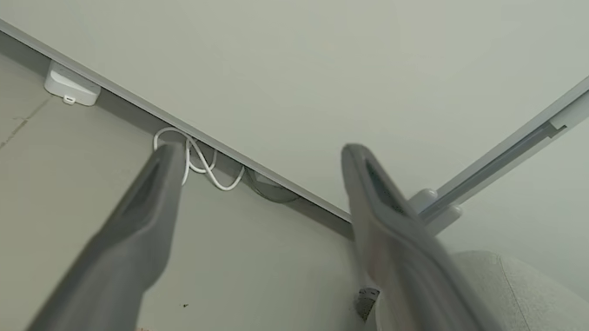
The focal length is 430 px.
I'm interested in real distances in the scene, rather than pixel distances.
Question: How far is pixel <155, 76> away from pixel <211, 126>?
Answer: Best guess: 13.9cm.

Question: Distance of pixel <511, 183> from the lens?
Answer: The depth is 89.2cm.

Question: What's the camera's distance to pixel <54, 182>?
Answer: It's about 63.3cm away.

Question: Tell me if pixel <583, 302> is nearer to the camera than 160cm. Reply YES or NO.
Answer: YES.

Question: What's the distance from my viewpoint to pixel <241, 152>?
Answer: I'd estimate 84.0cm.

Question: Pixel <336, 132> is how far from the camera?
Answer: Maybe 80.7cm.

